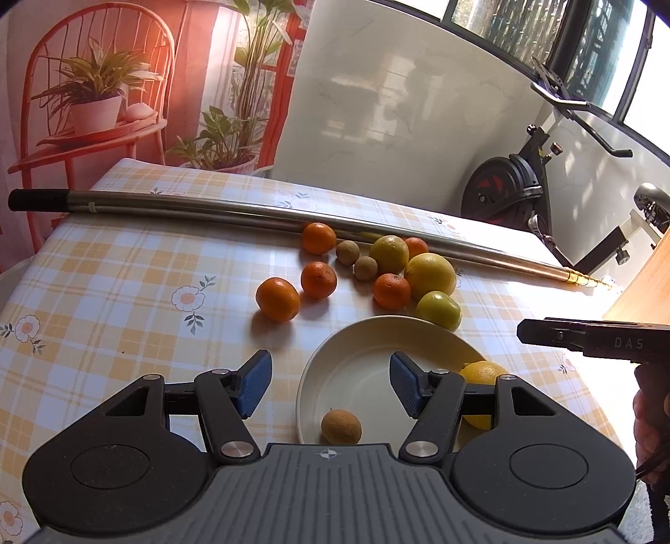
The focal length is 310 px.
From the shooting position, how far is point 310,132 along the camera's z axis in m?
1.294

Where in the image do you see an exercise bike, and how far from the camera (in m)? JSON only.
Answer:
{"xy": [515, 192], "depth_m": 1.099}

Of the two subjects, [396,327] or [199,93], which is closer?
[396,327]

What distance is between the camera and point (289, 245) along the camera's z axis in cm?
35.9

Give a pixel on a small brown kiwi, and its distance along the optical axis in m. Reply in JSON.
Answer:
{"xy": [340, 426], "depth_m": 0.189}

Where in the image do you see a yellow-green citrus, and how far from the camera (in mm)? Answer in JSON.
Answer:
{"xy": [388, 253], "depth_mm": 342}

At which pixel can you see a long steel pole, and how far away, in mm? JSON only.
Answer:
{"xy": [251, 211], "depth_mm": 349}

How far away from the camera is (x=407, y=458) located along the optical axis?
0.058 meters

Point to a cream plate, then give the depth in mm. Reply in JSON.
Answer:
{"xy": [364, 360], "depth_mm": 260}

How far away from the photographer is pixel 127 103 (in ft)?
1.848

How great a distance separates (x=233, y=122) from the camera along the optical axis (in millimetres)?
894

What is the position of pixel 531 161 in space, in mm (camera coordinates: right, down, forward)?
(854, -514, 1050)

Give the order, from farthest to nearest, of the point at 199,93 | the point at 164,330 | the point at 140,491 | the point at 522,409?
the point at 199,93 → the point at 164,330 → the point at 522,409 → the point at 140,491

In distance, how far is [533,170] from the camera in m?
1.043

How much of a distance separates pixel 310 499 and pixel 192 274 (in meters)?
0.276

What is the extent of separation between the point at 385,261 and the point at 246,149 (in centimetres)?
87.7

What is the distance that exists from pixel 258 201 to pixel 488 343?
346mm

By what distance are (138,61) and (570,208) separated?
1694mm

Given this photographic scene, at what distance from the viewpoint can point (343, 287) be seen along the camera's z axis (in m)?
0.331

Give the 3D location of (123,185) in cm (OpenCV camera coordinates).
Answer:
(-29.8, -14.1, 36.7)

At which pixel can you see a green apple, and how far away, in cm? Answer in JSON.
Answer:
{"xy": [439, 309], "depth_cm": 28.6}

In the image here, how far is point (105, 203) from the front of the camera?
30.1 centimetres
